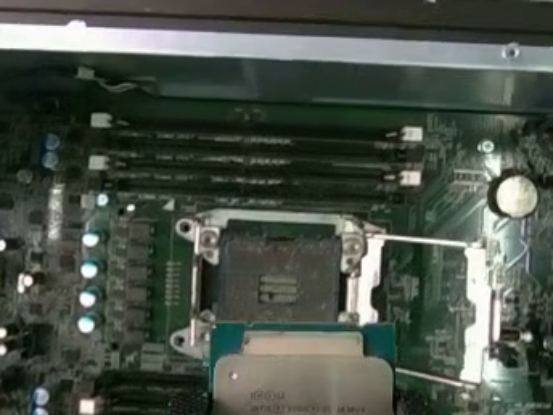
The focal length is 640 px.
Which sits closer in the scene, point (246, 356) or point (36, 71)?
point (246, 356)

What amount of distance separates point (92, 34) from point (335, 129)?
6.54 inches

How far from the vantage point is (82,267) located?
1.010 ft

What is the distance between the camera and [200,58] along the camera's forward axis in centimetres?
16.9

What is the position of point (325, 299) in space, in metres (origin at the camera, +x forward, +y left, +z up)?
(0.314, -0.024, -0.045)

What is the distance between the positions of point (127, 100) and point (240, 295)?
0.358 feet

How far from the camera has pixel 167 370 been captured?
317 mm

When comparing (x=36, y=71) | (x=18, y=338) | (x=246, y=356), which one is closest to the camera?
(x=246, y=356)

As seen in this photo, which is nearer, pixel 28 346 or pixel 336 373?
pixel 336 373

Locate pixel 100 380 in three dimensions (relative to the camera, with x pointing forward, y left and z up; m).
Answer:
(0.314, 0.086, -0.084)

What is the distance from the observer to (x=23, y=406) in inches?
12.49

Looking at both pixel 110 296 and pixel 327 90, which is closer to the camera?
pixel 327 90

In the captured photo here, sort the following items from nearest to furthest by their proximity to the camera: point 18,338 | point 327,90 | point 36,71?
1. point 36,71
2. point 327,90
3. point 18,338

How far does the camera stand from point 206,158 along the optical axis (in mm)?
313

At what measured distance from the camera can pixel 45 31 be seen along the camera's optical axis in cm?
16.5

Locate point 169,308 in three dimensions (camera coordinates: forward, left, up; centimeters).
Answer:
(31.6, 5.3, -4.9)

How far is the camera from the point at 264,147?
0.313 metres

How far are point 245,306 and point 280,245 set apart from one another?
3.4 cm

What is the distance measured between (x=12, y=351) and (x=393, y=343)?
221 mm

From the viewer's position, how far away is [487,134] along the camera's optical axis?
314 millimetres

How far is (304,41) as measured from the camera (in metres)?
0.165

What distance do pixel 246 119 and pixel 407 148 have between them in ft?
0.258

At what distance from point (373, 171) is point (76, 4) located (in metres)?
0.182
